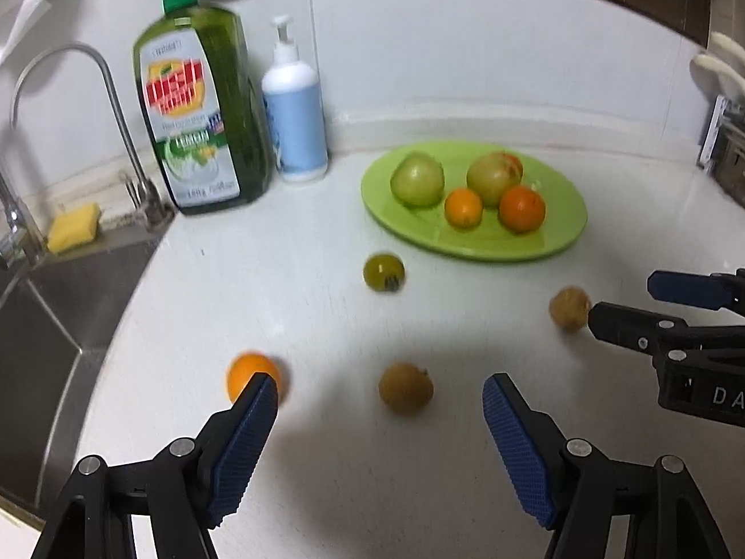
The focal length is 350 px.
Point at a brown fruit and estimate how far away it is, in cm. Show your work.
Pixel: (404, 387)
Edges: (387, 369), (423, 406)
Apparent span = √((423 − 387)² + (406 − 369)²) = 52 px
True span ≈ 2.7 cm
Distance from the camera = focal length × true span ÷ apparent span = 350 × 2.7 ÷ 52 = 18.2 cm
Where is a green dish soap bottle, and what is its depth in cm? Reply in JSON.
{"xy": [201, 106], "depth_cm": 26.0}
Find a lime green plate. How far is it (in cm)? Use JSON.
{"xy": [490, 242], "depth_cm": 26.6}
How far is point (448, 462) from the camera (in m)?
0.160
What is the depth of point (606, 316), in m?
0.136
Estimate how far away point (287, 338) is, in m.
0.223
